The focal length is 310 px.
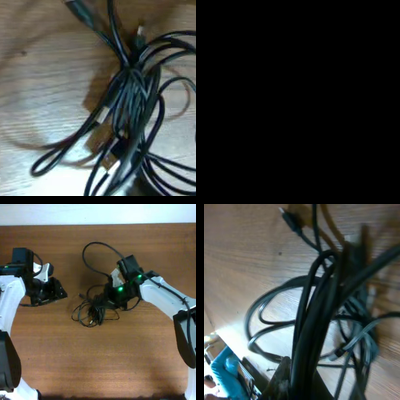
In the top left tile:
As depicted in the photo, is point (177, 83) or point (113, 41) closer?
point (113, 41)

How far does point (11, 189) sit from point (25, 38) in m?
0.108

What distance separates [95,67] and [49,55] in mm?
38

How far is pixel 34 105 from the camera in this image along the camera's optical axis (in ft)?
0.678

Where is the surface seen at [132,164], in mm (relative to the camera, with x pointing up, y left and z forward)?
(-52, -27, 256)

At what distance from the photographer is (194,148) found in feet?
1.074

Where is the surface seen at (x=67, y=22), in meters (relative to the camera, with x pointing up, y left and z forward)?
(0.049, 0.020, 0.199)

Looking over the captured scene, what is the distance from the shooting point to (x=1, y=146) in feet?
0.667

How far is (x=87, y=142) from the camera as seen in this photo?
245 millimetres

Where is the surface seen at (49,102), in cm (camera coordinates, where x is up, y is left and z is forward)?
(-0.3, 3.3, 21.3)

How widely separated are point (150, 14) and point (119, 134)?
9.4cm

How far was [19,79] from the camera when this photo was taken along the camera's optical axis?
0.638 ft

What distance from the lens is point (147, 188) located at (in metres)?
0.087

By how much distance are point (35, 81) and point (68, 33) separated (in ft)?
0.125

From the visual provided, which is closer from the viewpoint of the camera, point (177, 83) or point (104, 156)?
point (104, 156)

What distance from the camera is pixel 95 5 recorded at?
20.6cm

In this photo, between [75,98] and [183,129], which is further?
[183,129]

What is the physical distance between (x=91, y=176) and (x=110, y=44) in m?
0.107

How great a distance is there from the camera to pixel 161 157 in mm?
298

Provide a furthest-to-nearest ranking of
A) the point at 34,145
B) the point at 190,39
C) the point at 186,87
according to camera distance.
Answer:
1. the point at 186,87
2. the point at 190,39
3. the point at 34,145

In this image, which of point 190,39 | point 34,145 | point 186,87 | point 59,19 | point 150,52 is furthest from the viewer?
point 186,87

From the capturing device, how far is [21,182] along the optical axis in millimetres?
223

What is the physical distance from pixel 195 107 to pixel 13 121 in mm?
179
